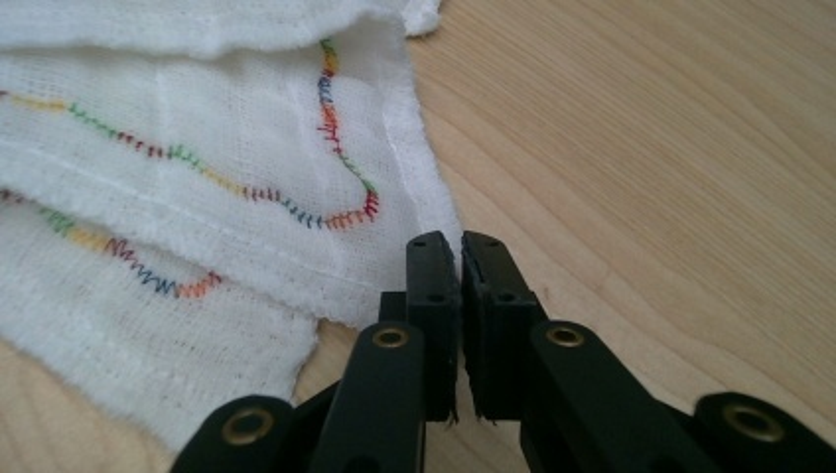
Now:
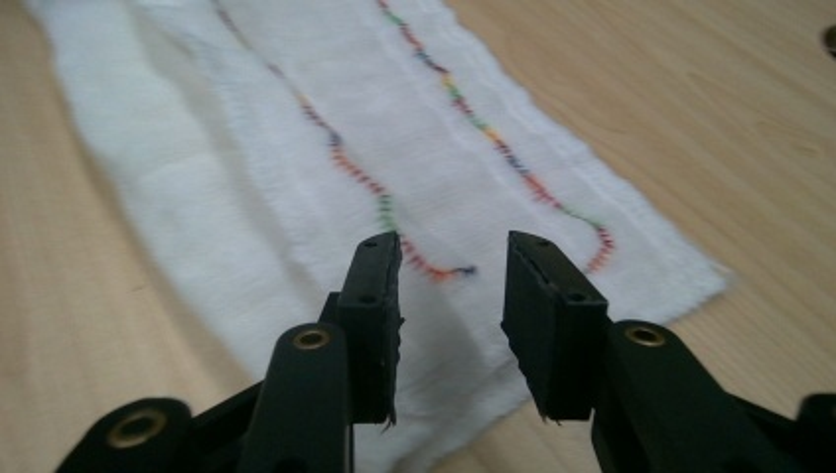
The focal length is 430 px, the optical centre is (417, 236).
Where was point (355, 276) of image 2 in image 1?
on the gripper
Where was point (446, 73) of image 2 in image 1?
out of view
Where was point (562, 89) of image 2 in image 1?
out of view
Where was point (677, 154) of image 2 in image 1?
out of view
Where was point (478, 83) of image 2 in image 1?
out of view
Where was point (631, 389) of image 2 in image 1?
on the gripper
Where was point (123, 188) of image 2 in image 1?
out of view
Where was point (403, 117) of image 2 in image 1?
out of view
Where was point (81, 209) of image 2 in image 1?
out of view
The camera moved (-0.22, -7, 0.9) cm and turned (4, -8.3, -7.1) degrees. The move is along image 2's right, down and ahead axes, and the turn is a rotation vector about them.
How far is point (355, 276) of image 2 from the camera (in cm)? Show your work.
Same point in image 1: it moves with the camera, so can't triangulate
Depth: about 8.2 cm
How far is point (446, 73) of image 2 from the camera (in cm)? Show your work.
Same point in image 1: out of view, so can't triangulate
Depth: about 20.2 cm
